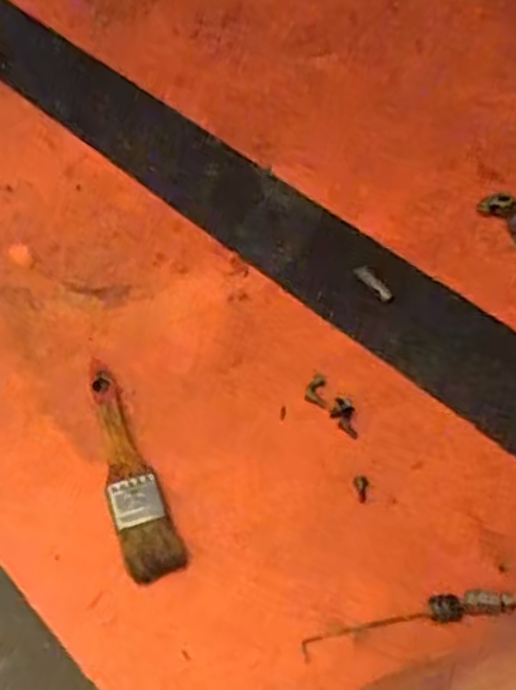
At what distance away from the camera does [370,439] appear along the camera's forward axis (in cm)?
57.4

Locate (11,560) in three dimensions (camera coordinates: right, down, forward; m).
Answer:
(-0.160, 0.140, 0.515)

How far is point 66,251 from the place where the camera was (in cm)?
68.5

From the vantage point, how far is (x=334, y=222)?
2.327 ft

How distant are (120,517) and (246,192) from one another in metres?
0.335

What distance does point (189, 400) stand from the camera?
60.1 cm

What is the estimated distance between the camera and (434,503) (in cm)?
54.6

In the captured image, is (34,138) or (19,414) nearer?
(19,414)

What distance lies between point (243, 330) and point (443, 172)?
0.926 feet

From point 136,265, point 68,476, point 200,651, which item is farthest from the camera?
point 136,265

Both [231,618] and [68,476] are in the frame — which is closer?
[231,618]

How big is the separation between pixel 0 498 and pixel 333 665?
0.243m

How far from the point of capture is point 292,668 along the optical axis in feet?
1.584

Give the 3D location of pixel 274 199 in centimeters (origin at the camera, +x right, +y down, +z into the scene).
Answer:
(1.5, -13.4, 72.0)

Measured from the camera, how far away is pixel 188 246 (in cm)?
69.0

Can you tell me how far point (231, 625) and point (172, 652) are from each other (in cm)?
3.9

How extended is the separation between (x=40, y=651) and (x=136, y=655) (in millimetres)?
58

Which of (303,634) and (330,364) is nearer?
(303,634)

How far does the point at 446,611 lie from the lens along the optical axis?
50.2 centimetres

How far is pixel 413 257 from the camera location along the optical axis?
697 millimetres

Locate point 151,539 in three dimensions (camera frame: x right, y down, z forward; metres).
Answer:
(-0.069, 0.125, 0.514)

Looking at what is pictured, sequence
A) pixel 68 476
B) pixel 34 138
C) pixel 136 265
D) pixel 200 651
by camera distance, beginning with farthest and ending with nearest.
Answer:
pixel 34 138
pixel 136 265
pixel 68 476
pixel 200 651

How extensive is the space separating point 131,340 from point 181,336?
0.040 m
